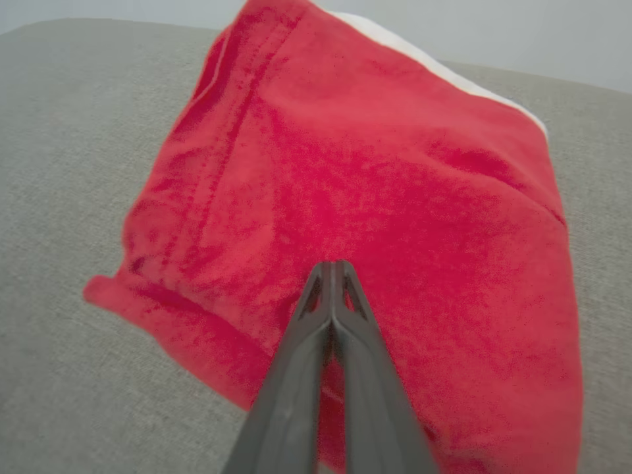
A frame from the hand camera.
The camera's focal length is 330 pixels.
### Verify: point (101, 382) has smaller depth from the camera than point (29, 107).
Yes

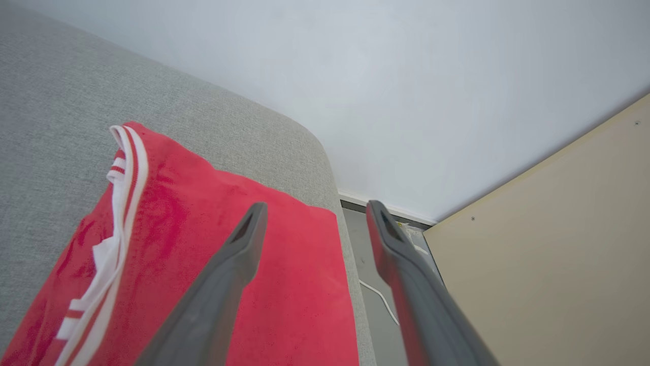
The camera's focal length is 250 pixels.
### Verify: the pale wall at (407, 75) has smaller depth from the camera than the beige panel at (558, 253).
Yes

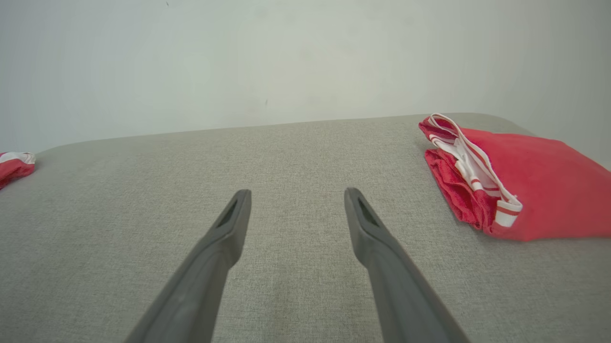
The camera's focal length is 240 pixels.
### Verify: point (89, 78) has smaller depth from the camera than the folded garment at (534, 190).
No

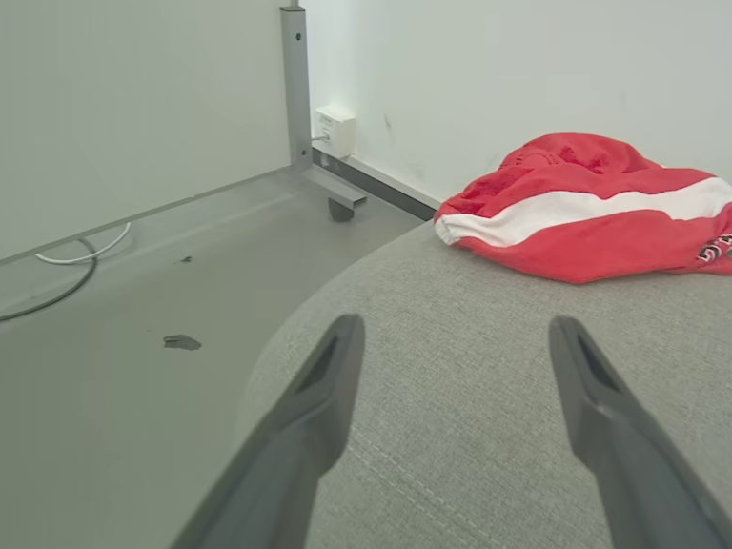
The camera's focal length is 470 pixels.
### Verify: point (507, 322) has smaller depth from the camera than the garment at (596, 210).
Yes

